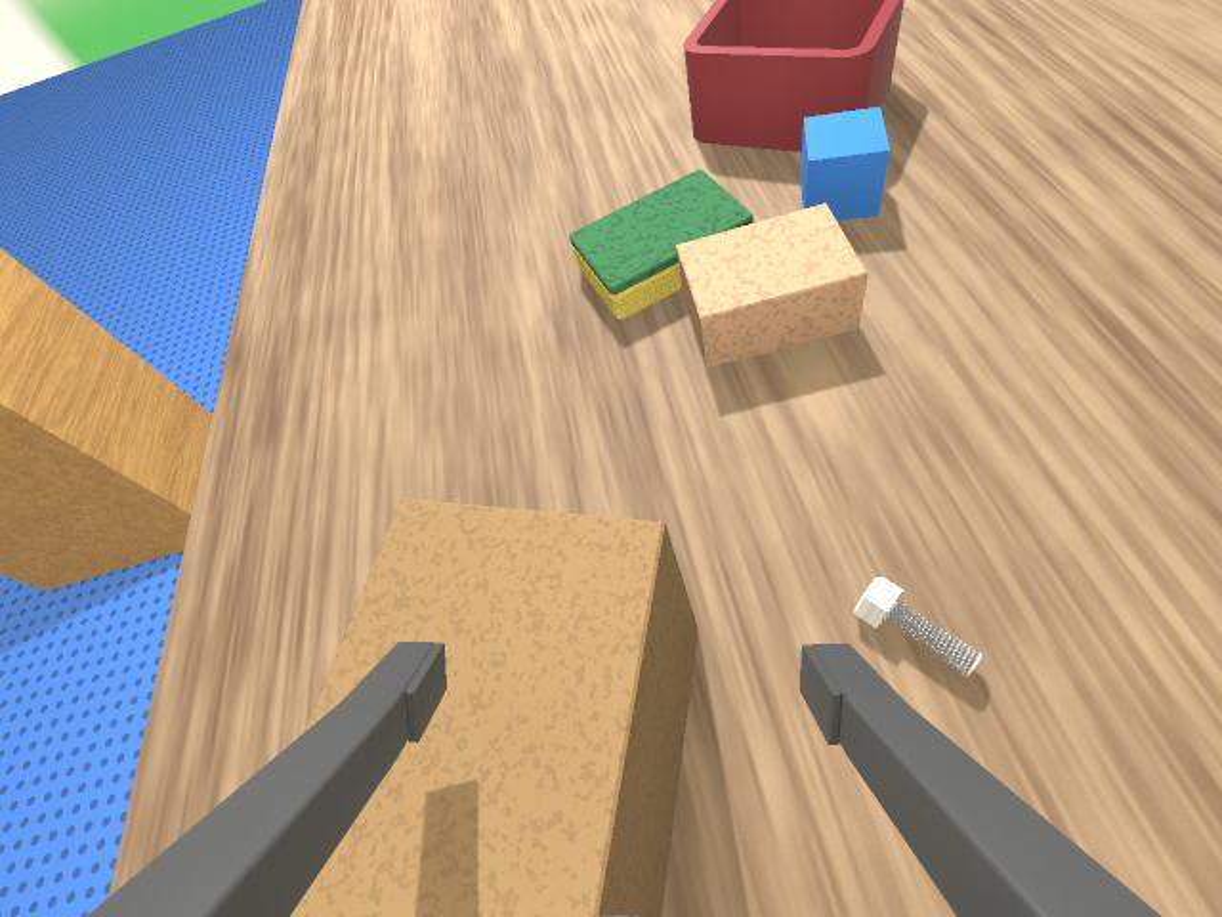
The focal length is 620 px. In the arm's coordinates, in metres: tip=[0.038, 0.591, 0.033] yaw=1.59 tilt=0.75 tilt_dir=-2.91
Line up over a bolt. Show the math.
Bolt: at (892, 612)
Where the gripper would land if lowered straight down: (632, 678)
Error right in the picture ≈ 0.078 m
Error up in the picture ≈ 0.038 m
Picture right, in the arm's axes = (cos(yaw), sin(yaw)) = (cos(1.59), sin(1.59)) = (-0.019, 1.000)
Picture up, in the arm's axes = (-sin(yaw), cos(yaw)) = (-1.000, -0.019)
Move = error right × picture right + error up × picture up = 0.078 × (-0.019, 1.000) + 0.038 × (-1.000, -0.019) = (-0.039, 0.077) m
Goal = tip + move = (0.038, 0.591) + (-0.039, 0.077) = (-0.001, 0.668) m
Length of the move = √((-0.039)² + 0.077²) = 0.086 m
Lined up to begin with (within 0.02 m)? 0.086 ≥ 0.02, so no
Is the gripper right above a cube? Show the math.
Cube: at (844, 163)
Where the gripper would land if lowered straight down: (632, 678)
Error right in the picture ≈ 0.100 m
Error up in the picture ≈ 0.260 m
Picture right, in the arm's axes = (cos(yaw), sin(yaw)) = (cos(1.59), sin(1.59)) = (-0.019, 1.000)
Picture up, in the arm's axes = (-sin(yaw), cos(yaw)) = (-1.000, -0.019)
Move = error right × picture right + error up × picture up = 0.100 × (-0.019, 1.000) + 0.260 × (-1.000, -0.019) = (-0.262, 0.095) m
Goal = tip + move = (0.038, 0.591) + (-0.262, 0.095) = (-0.224, 0.686) m
Length of the move = √((-0.262)² + 0.095²) = 0.279 m
Lined up (within 0.02 m)? 0.279 ≥ 0.02, so no
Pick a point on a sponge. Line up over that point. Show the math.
Sponge: at (648, 237)
Where the gripper would land if lowered straight down: (632, 678)
Error right in the picture ≈ -0.002 m
Error up in the picture ≈ 0.241 m
Picture right, in the arm's axes = (cos(yaw), sin(yaw)) = (cos(1.59), sin(1.59)) = (-0.019, 1.000)
Picture up, in the arm's axes = (-sin(yaw), cos(yaw)) = (-1.000, -0.019)
Move = error right × picture right + error up × picture up = -0.002 × (-0.019, 1.000) + 0.241 × (-1.000, -0.019) = (-0.241, -0.007) m
Goal = tip + move = (0.038, 0.591) + (-0.241, -0.007) = (-0.203, 0.584) m
Length of the move = √((-0.241)² + (-0.007)²) = 0.241 m
Lined up to begin with (within 0.02 m)? 0.241 ≥ 0.02, so no
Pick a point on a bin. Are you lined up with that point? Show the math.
Bin: at (787, 79)
Where the gripper would land if lowered straight down: (632, 678)
Error right in the picture ≈ 0.081 m
Error up in the picture ≈ 0.332 m
Picture right, in the arm's axes = (cos(yaw), sin(yaw)) = (cos(1.59), sin(1.59)) = (-0.019, 1.000)
Picture up, in the arm's axes = (-sin(yaw), cos(yaw)) = (-1.000, -0.019)
Move = error right × picture right + error up × picture up = 0.081 × (-0.019, 1.000) + 0.332 × (-1.000, -0.019) = (-0.334, 0.075) m
Goal = tip + move = (0.038, 0.591) + (-0.334, 0.075) = (-0.296, 0.666) m
Length of the move = √((-0.334)² + 0.075²) = 0.342 m
Lined up (within 0.02 m)? 0.342 ≥ 0.02, so no
